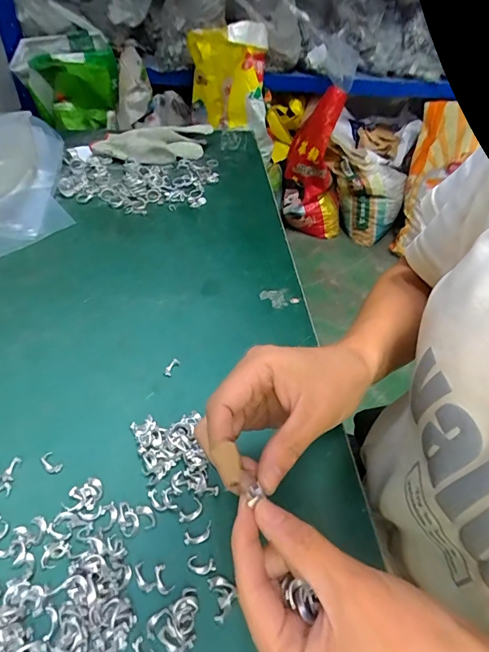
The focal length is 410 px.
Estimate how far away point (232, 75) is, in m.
1.421
